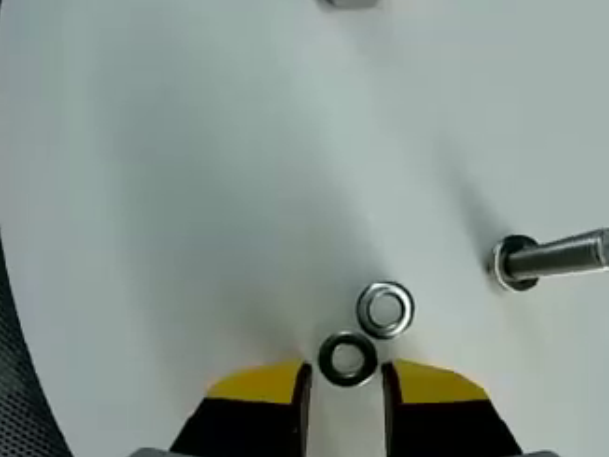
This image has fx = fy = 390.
- straight-line distance the spot at <99, 396> to the white round table seen at <174, 122> (cm): 11.8
- straight-line distance the spot at <550, 232> to the thinner bolt seen at <559, 256> (cm): 4.7
- straight-line distance the spot at <288, 99> to the spot at <542, 165> (cm): 10.5
- straight-line distance the spot at <325, 21> to the spot at <251, 155> (cm): 6.8
- nearer of the spot at <550, 232> and the thinner bolt seen at <559, 256>: thinner bolt seen at <559, 256>
- depth of the spot at <99, 396> (cm): 13.6
- distance from camera to the white round table seen at <174, 122> (cm): 15.0
- the spot at <251, 155> camera depth (cm): 14.5
